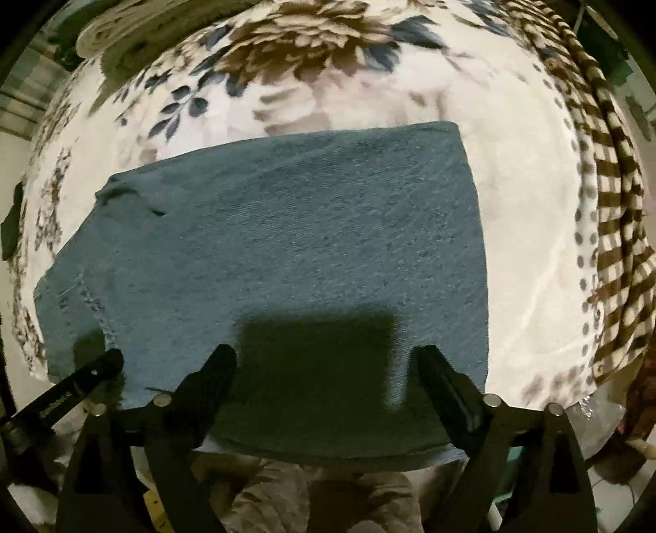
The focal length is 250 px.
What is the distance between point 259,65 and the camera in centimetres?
17.5

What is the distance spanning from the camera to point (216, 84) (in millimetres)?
184

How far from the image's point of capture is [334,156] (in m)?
0.149

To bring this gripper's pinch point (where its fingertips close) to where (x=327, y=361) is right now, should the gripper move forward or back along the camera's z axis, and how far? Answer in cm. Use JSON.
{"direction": "forward", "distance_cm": 3.0}

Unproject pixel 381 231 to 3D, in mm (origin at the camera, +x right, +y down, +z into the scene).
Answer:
(34, -28, 149)

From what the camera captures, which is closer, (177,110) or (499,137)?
(499,137)

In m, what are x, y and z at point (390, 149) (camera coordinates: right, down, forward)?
(0.040, -0.081, 0.141)

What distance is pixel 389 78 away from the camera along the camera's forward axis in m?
0.154

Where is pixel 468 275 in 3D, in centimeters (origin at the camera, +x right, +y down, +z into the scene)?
(9.1, -0.2, 14.4)

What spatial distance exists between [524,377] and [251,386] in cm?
23.4

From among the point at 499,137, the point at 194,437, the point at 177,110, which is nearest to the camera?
the point at 194,437

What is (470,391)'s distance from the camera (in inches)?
2.82

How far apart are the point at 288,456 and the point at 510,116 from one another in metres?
0.332

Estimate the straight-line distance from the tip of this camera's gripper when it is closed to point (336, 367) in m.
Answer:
0.036

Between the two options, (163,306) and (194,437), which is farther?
(163,306)

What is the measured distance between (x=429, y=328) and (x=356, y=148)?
0.400ft

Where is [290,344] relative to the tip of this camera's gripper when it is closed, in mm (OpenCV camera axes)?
(-25, 7, 34)

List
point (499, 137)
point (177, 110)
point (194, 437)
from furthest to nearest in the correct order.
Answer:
point (177, 110)
point (499, 137)
point (194, 437)

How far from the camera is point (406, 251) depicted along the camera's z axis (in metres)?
0.148

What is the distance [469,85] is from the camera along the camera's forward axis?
0.139 meters

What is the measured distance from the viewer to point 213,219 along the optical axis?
0.169 meters

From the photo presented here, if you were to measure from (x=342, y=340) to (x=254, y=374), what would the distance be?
2.71 inches

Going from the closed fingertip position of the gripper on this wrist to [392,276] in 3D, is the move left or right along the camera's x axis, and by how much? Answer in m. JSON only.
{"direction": "right", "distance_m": 0.040}

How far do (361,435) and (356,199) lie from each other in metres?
0.161

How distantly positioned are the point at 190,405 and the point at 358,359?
0.362 ft

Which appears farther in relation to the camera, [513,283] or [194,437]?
[513,283]

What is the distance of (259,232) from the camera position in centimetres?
16.4
